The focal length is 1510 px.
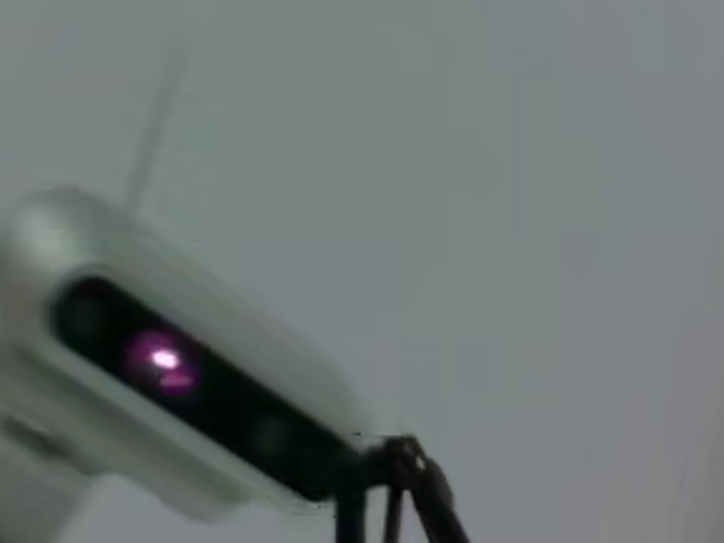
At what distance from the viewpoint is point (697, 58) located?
0.756m

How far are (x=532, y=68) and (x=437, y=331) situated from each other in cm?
14.2

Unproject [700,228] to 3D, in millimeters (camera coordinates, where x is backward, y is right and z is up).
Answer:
(-794, 173, 22)

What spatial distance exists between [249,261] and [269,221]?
2.2 cm

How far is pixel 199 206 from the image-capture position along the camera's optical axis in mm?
730

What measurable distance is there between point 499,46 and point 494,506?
0.246m

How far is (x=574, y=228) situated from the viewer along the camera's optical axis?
0.777 metres

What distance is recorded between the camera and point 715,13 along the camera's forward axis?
0.747 meters

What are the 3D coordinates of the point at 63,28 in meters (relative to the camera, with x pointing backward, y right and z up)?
(-0.689, -0.137, 0.112)

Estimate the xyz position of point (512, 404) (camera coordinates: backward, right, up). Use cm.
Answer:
(-79.8, 7.7, -6.9)

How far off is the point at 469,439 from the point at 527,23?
0.218m

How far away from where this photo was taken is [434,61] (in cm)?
72.9

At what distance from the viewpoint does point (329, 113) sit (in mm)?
729

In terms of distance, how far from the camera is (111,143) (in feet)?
2.329

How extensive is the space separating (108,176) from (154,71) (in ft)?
0.181

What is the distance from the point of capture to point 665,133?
30.22 inches

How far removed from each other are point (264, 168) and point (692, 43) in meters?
0.218

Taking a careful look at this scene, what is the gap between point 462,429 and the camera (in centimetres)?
79.6
